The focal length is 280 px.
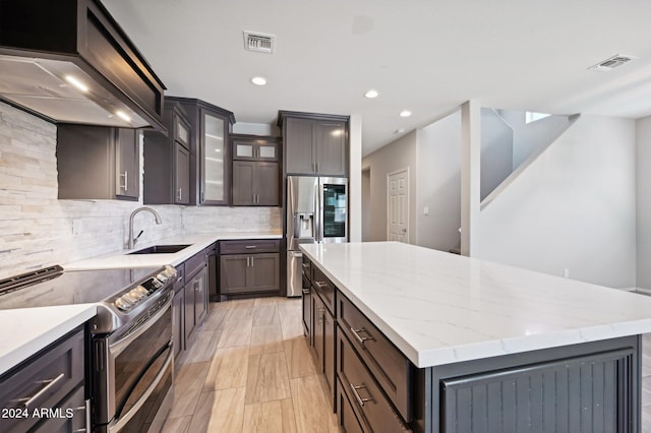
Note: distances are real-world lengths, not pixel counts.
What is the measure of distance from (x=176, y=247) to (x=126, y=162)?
3.25ft

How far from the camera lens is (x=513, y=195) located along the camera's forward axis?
4.04 m

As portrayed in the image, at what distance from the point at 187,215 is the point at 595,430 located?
438 centimetres

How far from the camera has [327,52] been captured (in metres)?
2.46

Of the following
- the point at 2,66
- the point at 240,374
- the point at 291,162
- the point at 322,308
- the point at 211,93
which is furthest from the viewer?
the point at 291,162

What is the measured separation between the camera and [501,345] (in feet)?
2.31

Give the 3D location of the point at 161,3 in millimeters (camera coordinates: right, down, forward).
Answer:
(-1101, -1429, 1875)

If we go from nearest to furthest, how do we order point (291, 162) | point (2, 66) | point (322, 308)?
point (2, 66), point (322, 308), point (291, 162)

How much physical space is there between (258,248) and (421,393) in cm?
333

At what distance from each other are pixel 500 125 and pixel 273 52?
527 centimetres

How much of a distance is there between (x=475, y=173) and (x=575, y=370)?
130 inches

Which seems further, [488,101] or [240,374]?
[488,101]

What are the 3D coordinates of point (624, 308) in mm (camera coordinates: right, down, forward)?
(978, 302, 916)

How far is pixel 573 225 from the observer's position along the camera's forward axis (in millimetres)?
4285

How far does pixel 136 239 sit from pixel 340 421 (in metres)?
2.30

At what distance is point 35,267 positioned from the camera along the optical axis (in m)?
1.59

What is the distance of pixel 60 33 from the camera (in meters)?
1.08

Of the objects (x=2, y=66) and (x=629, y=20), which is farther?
(x=629, y=20)

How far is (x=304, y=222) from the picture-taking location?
3924mm

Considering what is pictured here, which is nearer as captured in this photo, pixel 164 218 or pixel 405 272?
pixel 405 272

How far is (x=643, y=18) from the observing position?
209 centimetres

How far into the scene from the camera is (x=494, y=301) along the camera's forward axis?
0.99 metres

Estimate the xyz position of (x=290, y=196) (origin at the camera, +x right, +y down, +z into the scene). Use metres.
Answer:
(-0.49, -0.28, 3.90)
